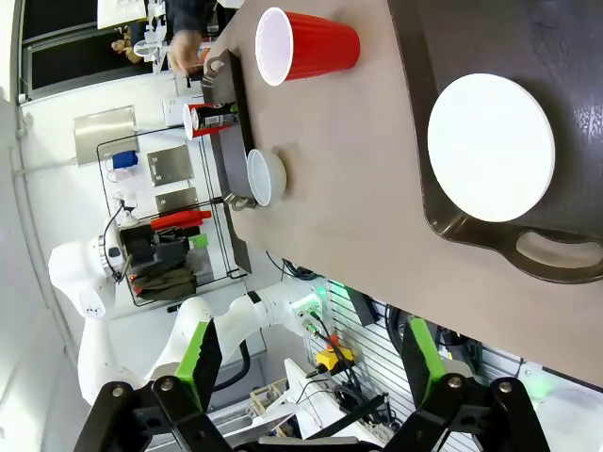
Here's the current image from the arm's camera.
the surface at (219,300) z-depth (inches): 192.1
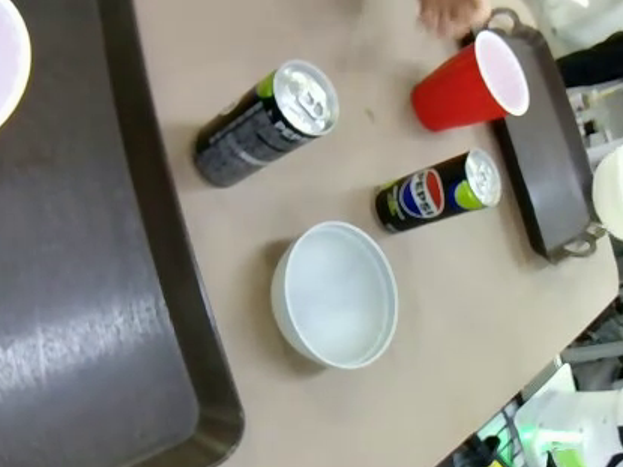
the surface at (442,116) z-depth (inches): 23.4
